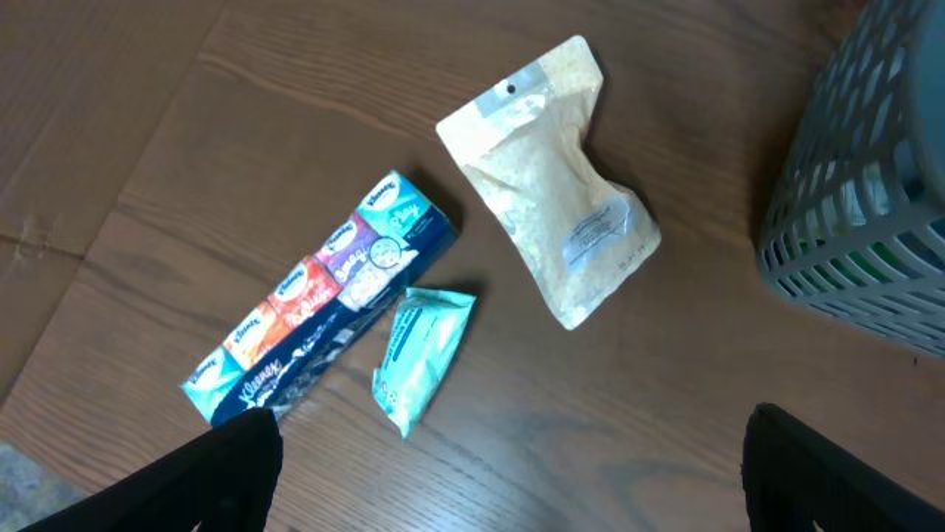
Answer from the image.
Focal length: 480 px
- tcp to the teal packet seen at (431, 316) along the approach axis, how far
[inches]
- 10.5 in
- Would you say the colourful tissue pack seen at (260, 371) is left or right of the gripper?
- Left
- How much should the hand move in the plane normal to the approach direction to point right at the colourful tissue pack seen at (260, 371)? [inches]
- 7.1 in to the left, 7.2 in down
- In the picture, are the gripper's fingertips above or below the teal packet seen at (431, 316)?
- Below
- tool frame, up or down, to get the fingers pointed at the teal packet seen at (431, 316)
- Down
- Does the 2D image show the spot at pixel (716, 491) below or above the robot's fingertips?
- Below
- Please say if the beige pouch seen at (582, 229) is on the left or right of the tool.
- Right
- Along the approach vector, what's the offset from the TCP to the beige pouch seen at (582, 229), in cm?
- 29.9 cm
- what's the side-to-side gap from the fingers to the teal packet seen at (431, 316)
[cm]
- 3.6 cm to the left
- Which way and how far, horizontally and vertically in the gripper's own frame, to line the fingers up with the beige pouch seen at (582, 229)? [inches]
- 3.4 in to the right, 3.0 in down
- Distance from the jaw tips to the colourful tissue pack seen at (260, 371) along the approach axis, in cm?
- 25.0 cm
